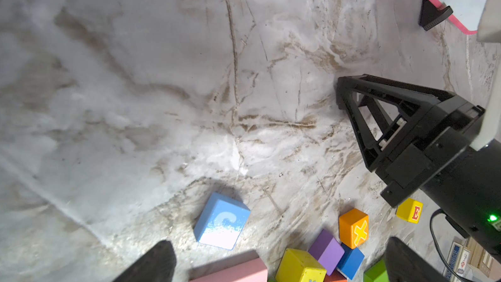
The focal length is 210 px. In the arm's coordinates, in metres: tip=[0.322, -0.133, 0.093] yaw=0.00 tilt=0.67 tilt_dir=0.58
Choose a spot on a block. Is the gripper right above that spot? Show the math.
Block: at (220, 225)
Where the gripper would land: (219, 186)
Gap right in the image: about -0.005 m
Gap up in the image: about -0.021 m
Image right, in the arm's axes = (cos(yaw), sin(yaw)) = (cos(0.00), sin(0.00)) = (1.000, 0.000)
Image up, in the arm's axes = (-sin(yaw), cos(yaw)) = (0.000, 1.000)
Move = gap right * image right + gap up * image up = -0.005 * (1.000, 0.000) + (-0.021) * (0.000, 1.000) = (-0.005, -0.021) m
Target = tip + move = (0.322, -0.133) + (-0.005, -0.021) = (0.317, -0.154) m
Distance to move = sqrt((-0.005)^2 + (-0.021)^2) = 0.022 m
Lined up (within 0.02 m)? 0.022 >= 0.02, so no
